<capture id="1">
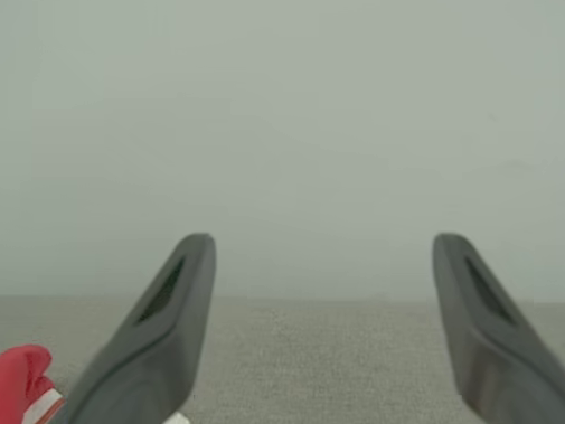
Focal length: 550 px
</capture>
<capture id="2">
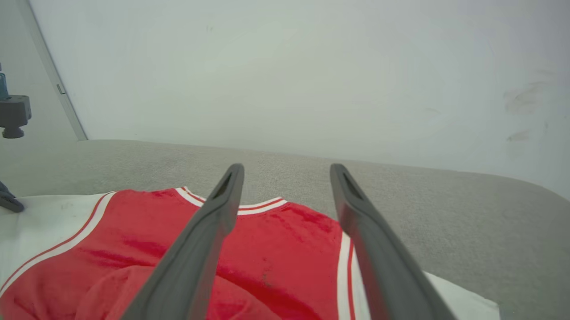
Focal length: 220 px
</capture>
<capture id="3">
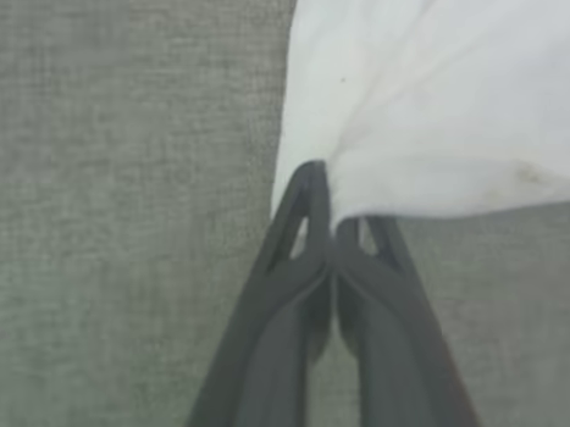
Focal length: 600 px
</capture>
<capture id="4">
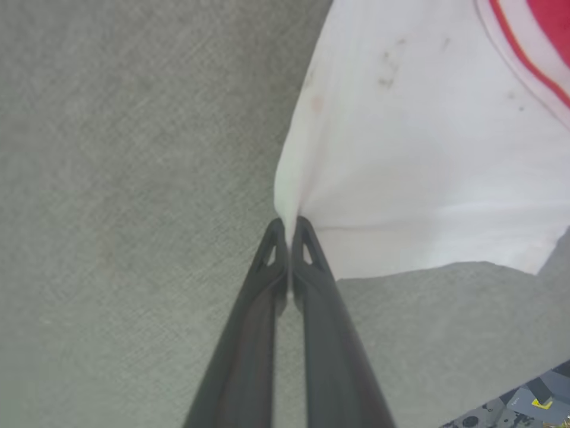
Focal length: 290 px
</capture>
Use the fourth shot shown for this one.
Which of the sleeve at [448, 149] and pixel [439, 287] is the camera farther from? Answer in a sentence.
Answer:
It's pixel [439, 287].
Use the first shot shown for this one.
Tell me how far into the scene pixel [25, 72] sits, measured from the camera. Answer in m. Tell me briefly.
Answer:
Estimated at 0.612 metres.
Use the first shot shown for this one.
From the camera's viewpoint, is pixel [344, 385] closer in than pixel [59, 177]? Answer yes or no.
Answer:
Yes.
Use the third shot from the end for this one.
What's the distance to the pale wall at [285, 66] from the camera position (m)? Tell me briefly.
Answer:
About 0.549 metres from the camera.
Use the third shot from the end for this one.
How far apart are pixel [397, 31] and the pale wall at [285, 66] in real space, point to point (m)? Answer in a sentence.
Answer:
My estimate is 0.262 metres.
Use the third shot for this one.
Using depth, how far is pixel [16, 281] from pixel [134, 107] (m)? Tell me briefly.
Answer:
Approximately 0.044 metres.
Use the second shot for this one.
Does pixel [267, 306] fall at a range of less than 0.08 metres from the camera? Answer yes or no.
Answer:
No.
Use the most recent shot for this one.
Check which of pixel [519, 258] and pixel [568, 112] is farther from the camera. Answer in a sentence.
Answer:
Pixel [519, 258] lies farther out.
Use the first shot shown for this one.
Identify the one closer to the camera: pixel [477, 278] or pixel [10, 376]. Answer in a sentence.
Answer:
I'd say pixel [477, 278].
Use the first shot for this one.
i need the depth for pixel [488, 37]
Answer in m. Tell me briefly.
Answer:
Approximately 0.528 metres.
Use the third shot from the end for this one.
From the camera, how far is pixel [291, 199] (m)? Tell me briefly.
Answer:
Around 0.300 metres.
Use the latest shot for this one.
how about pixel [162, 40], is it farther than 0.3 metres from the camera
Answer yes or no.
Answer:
No.
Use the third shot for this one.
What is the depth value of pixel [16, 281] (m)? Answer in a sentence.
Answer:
It's about 0.134 metres away.
